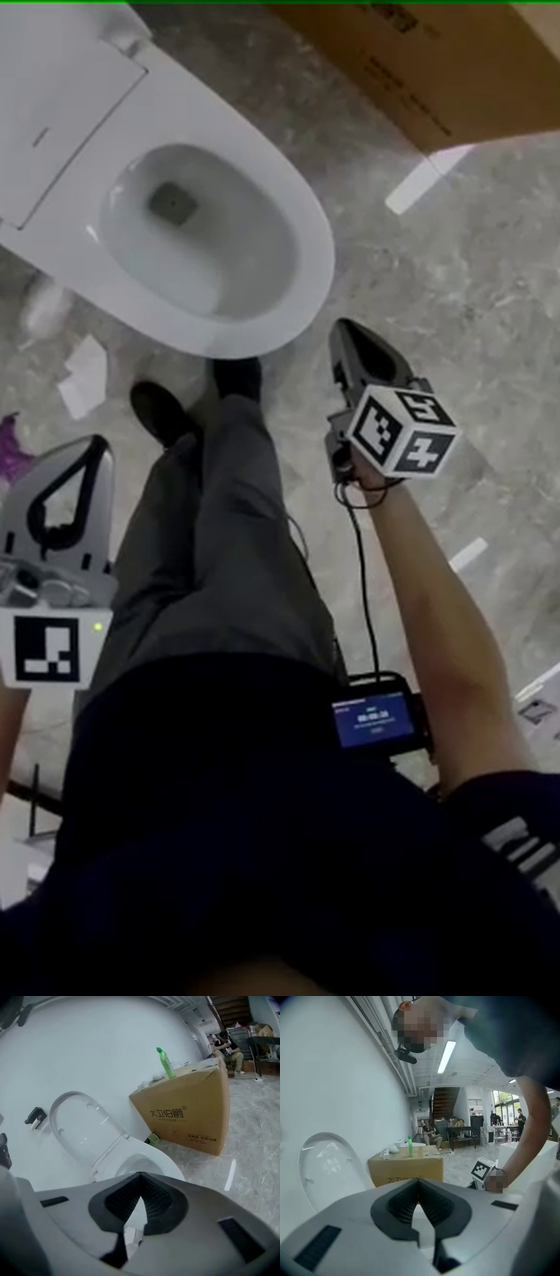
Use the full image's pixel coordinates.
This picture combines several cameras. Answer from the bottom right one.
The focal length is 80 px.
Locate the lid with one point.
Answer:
(330,1171)

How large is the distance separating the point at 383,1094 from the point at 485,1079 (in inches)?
195.03

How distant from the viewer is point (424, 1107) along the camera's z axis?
5002mm

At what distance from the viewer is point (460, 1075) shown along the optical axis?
306.9cm

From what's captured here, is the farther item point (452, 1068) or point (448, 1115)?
point (448, 1115)

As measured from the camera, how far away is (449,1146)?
3756mm

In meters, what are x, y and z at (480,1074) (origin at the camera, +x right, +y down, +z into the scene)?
(2.858, -2.876, 2.796)

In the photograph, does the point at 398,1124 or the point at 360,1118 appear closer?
the point at 360,1118

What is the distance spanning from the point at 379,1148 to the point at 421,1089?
443.0 cm

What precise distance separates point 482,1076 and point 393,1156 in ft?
16.355

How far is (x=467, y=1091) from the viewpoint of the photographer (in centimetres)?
375.5

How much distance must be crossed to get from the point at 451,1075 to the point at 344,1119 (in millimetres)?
4232

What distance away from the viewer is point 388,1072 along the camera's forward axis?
5.767 ft

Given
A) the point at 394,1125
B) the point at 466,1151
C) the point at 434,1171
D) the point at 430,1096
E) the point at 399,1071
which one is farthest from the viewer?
the point at 430,1096

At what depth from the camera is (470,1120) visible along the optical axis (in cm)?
354.7

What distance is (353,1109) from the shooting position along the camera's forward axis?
678 mm

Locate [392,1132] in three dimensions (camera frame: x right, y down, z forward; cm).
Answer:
(-59.9, -7.8, 172.2)

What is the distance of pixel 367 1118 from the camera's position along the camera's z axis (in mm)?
925
